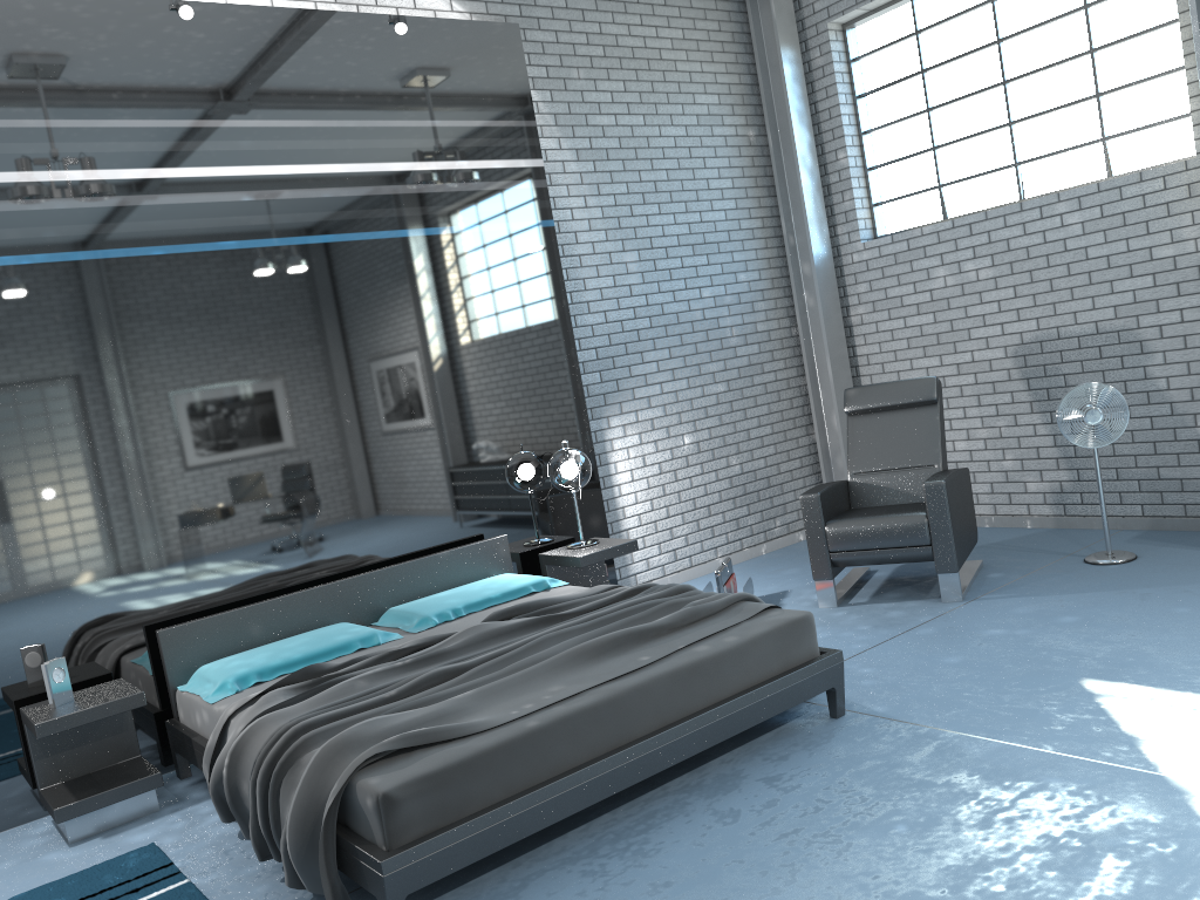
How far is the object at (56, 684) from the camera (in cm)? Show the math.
Opposite edges: (55, 658), (67, 712)
Actual size ≈ 22.5 cm
Apparent size = sqrt((67 - 55)^2 + (712 - 658)^2) = 55 px
Focal length ≈ 1040 px
Depth = focal length * actual size / apparent size = 1040 * 22.5 / 55 = 425.5 cm
